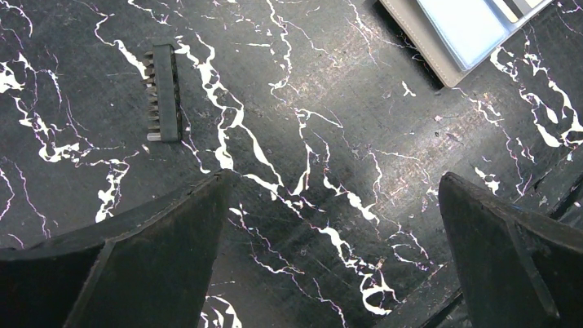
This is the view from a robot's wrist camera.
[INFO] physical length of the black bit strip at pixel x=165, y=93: 0.079 m
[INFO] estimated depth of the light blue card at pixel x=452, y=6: 0.282 m
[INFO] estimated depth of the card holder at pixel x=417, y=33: 0.277 m
